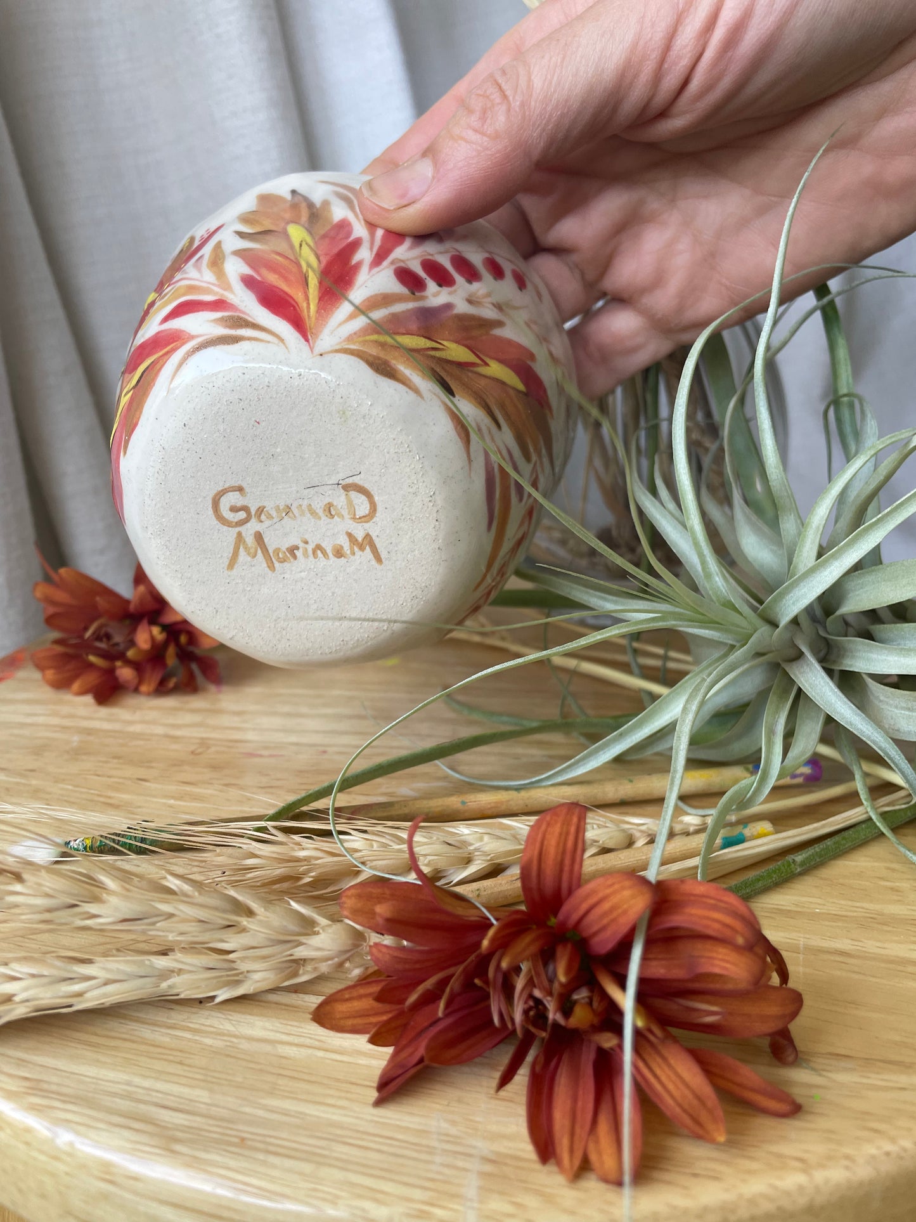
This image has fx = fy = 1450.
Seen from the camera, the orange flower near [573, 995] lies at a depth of 226 mm.
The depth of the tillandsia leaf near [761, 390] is 272 mm.
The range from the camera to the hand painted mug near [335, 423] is 276 mm.
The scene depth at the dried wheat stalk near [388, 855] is 271 mm.
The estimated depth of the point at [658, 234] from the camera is 371 mm.
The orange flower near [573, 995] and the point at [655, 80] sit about 194 mm from each other.
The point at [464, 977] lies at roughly 229 mm from the camera.
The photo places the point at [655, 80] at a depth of 310 mm.
